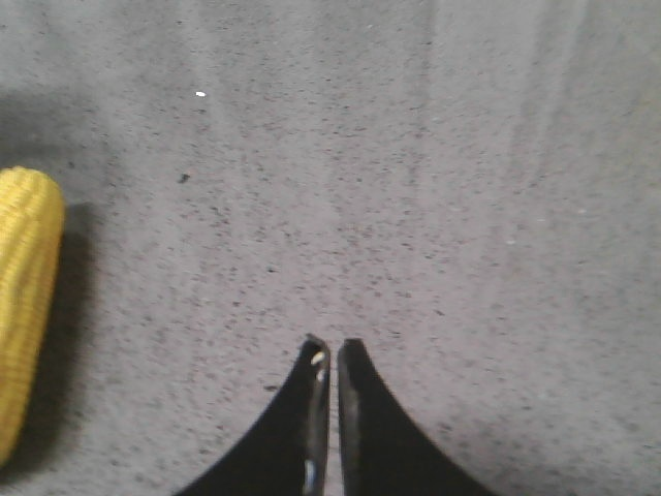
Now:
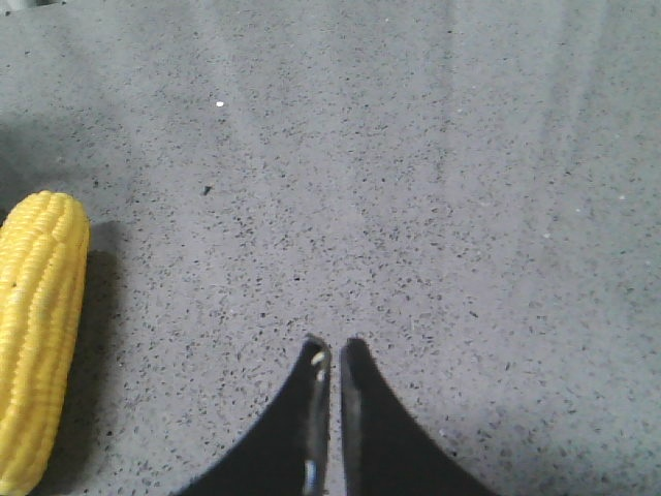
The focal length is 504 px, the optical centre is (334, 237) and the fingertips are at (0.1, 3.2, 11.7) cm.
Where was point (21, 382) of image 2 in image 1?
out of view
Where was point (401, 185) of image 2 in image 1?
[376, 186]
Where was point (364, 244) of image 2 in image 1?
[337, 240]
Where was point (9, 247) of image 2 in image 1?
out of view
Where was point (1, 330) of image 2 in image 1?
out of view
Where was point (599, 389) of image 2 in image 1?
[553, 387]
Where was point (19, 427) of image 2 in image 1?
out of view
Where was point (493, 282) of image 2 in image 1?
[459, 283]
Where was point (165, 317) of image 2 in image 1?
[138, 302]
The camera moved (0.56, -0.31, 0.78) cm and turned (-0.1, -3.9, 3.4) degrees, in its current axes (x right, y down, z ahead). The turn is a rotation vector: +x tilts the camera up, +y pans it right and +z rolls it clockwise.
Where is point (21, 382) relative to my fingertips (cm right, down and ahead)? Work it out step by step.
Match in image 1: out of view, so can't triangulate
Depth by eye ~ 20.4 cm
Right of the camera ~ -12.5 cm
Down from the camera ~ 5.8 cm
From the fingertips = (right, down, depth) - fingertips = (-12.5, 5.8, 20.4) - (0.1, 3.2, 11.7) = (-12.6, 2.6, 8.7) cm
Between the fingers? no
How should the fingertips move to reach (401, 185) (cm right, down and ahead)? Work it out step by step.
Match in image 1: (376, 186)
Lens distortion: small
With the camera's turn undone = (376, 186) rotated by (0.1, 3.9, -3.4) degrees = (408, 181)
Shift in x = 408 - 401 = 7 px, too small to triangulate
Depth by eye ~ 31.5 cm
Right of the camera = (x - centre x) * depth / focal length = (401 - 334) * 31.5 / 504 = 4.2 cm
Down from the camera = (y - centre y) * depth / focal length = (185 - 237) * 31.5 / 504 = -3.2 cm
From the fingertips = (right, down, depth) - fingertips = (4.2, -3.2, 31.5) - (0.1, 3.2, 11.7) = (4.1, -6.4, 19.8) cm
Between the fingers? no
